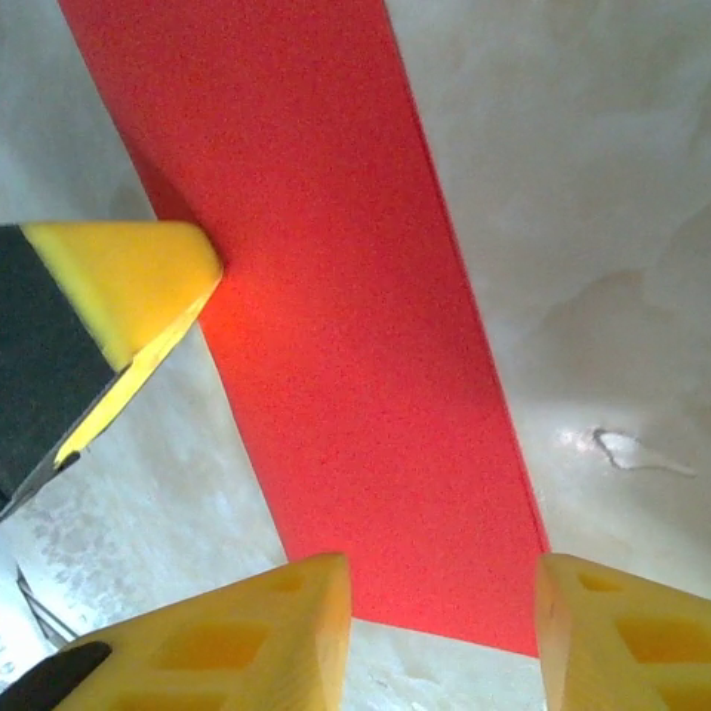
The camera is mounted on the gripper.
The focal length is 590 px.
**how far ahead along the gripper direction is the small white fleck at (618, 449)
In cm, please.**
Approximately 1.3 centimetres.

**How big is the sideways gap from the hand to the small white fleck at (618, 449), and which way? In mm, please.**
30 millimetres to the right to line up with the small white fleck at (618, 449).

